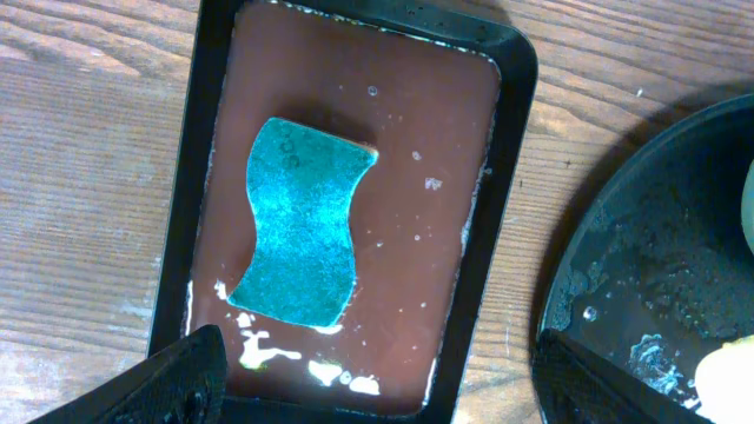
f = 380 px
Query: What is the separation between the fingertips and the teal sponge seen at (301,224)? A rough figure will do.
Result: 0.14 metres
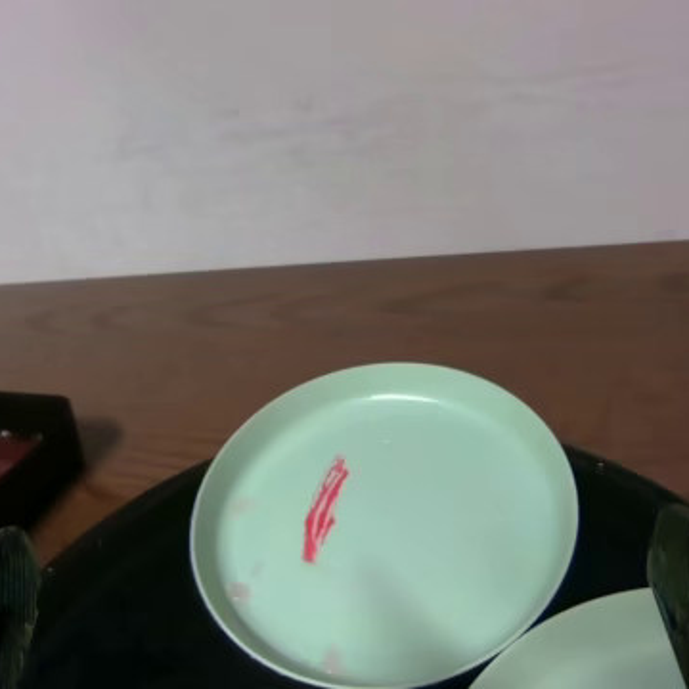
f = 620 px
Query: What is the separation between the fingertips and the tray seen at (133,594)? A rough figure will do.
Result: 0.25 metres
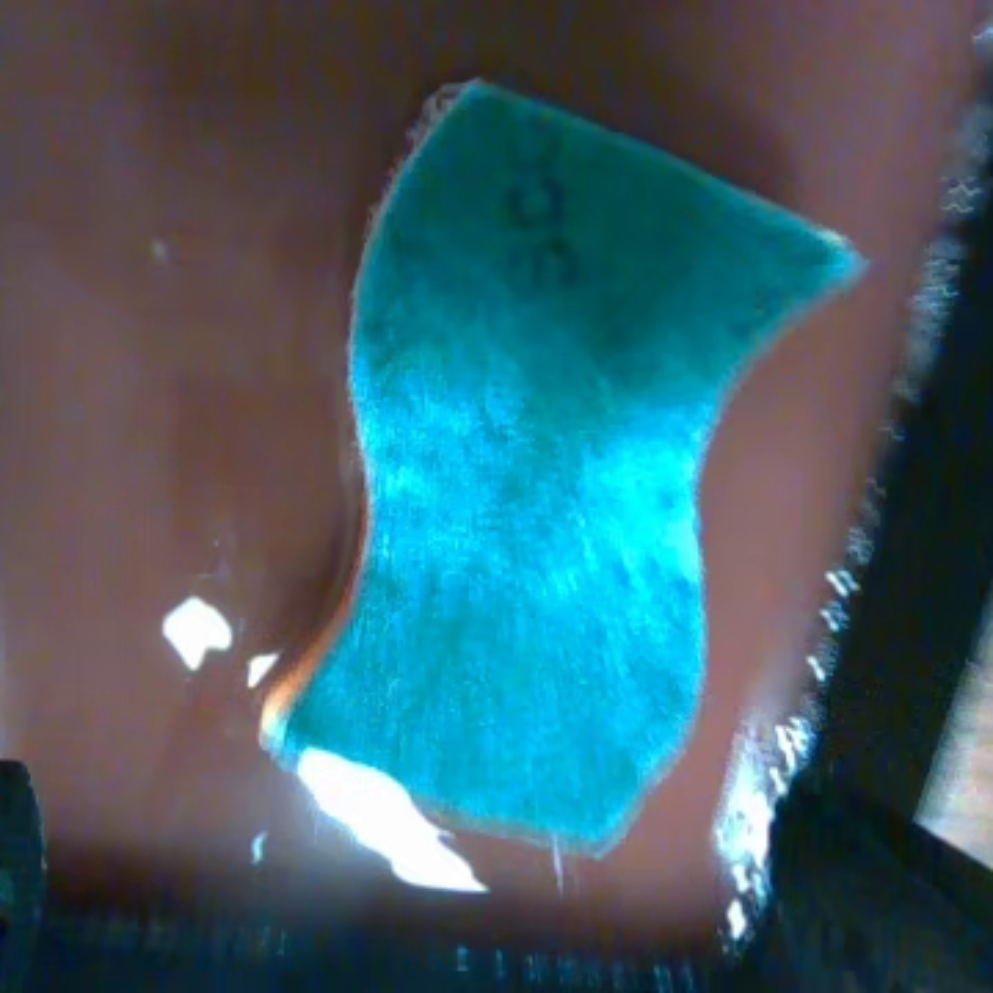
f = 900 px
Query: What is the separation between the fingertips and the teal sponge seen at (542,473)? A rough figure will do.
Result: 0.07 metres
